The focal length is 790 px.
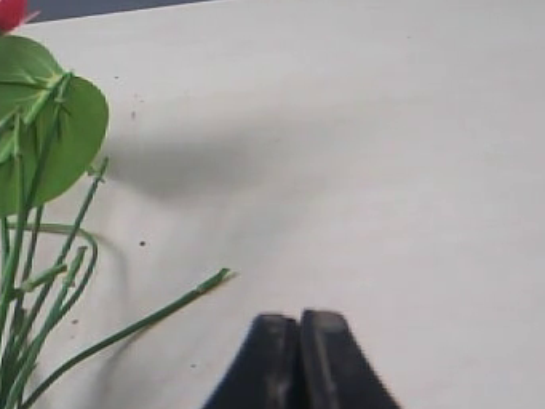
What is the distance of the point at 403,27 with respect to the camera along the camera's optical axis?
0.595 metres

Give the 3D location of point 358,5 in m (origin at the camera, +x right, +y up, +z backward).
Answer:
(0.071, 0.163, -0.635)

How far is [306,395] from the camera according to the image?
93mm

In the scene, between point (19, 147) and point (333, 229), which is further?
point (333, 229)

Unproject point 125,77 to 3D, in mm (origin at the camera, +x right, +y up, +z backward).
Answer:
(-109, 94, -583)

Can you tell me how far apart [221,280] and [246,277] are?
0.013 m

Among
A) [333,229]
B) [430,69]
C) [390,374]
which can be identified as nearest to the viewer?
[390,374]

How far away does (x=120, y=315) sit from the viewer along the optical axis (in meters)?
0.387

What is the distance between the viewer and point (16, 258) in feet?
1.090

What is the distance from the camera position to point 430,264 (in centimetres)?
38.8

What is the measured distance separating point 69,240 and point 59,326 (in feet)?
0.192

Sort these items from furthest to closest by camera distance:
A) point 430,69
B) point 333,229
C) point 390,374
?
1. point 430,69
2. point 333,229
3. point 390,374

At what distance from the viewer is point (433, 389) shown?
1.087 feet

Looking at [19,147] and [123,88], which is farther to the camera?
[123,88]

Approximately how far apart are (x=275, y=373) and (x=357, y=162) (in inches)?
14.70

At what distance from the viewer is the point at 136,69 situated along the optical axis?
0.590 meters

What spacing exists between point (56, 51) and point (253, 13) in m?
0.161

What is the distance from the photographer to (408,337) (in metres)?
0.354

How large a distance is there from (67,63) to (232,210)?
244 mm

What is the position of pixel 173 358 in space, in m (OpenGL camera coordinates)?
(-0.044, -0.069, -0.362)

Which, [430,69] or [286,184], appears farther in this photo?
[430,69]

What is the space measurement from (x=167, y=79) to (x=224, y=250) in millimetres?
203

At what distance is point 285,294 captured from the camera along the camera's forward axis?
38.5cm
